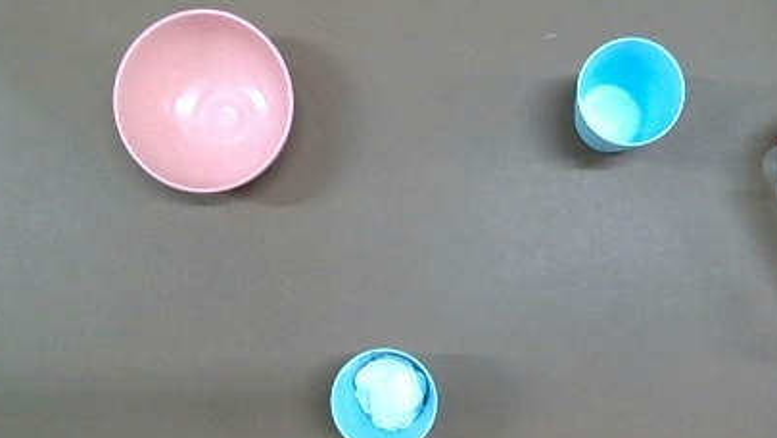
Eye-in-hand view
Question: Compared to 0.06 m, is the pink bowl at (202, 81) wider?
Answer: yes

